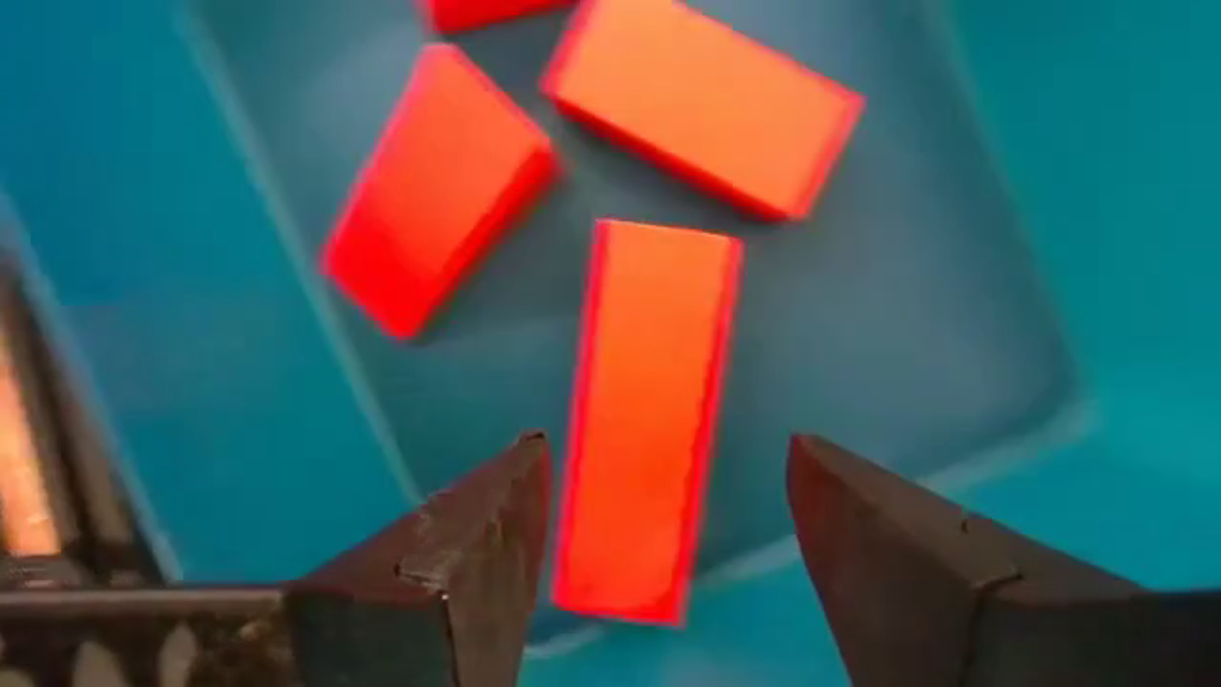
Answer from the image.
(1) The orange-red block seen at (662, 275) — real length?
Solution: 9.0 cm
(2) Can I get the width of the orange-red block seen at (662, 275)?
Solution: 3.2 cm
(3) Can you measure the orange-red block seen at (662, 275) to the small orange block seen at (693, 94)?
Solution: 3.9 cm
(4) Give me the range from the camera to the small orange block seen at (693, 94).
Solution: 13.2 cm
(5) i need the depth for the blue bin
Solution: 15.3 cm
